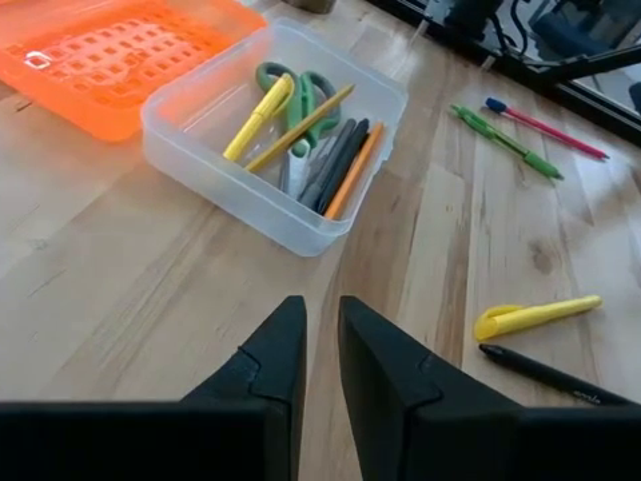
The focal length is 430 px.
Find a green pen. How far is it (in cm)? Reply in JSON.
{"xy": [478, 124], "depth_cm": 46.7}
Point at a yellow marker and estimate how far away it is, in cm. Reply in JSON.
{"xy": [505, 319], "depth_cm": 26.9}
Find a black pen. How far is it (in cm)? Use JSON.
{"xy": [502, 356], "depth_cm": 25.4}
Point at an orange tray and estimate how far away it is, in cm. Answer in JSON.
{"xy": [87, 54], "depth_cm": 30.5}
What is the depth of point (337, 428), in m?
0.195
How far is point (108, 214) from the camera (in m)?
0.229
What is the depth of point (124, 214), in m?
0.233
